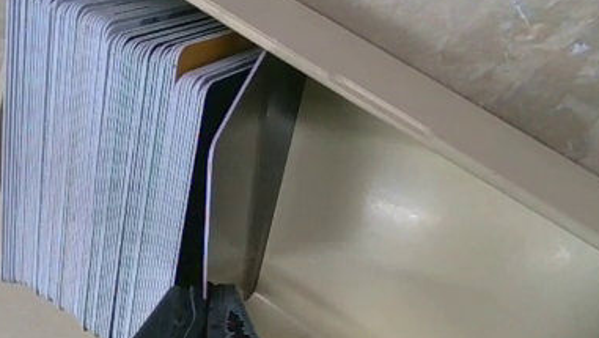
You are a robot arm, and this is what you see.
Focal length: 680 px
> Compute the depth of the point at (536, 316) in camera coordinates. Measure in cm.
19.3 cm.
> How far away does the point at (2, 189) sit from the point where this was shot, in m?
0.171 m.
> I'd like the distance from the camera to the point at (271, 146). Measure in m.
0.183 m.
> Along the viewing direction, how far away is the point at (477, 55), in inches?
6.9 in.
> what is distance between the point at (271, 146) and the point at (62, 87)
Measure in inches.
2.3 in.
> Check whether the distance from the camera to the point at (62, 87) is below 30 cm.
Yes.
